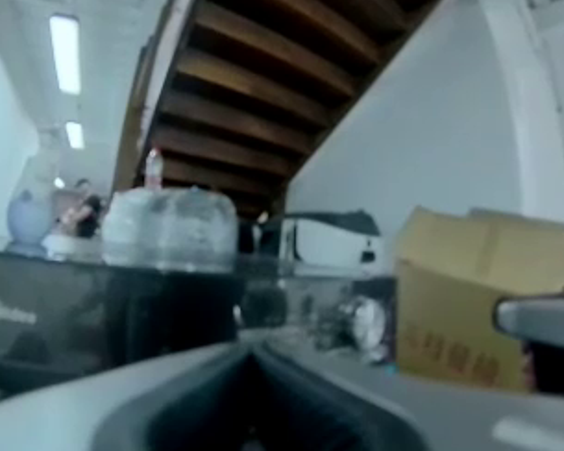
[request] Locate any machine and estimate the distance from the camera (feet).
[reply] column 60, row 318, 0.6 ft
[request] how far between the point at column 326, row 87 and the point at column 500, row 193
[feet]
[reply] 4.0
